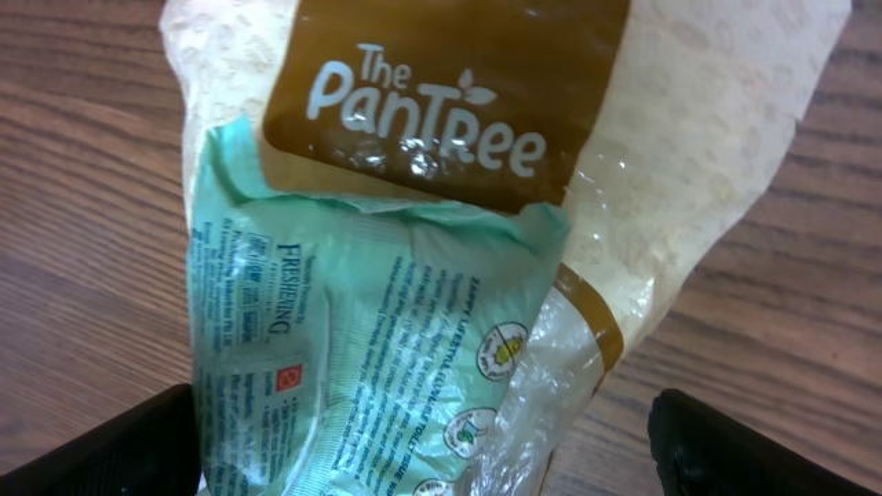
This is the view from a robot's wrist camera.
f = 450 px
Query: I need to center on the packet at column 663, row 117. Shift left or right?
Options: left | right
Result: right
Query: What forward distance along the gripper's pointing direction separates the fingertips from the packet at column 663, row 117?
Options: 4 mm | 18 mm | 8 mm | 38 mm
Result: 38 mm
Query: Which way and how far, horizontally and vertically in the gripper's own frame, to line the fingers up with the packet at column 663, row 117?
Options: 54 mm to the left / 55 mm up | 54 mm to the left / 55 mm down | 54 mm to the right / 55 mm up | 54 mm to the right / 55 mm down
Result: 54 mm to the right / 55 mm up
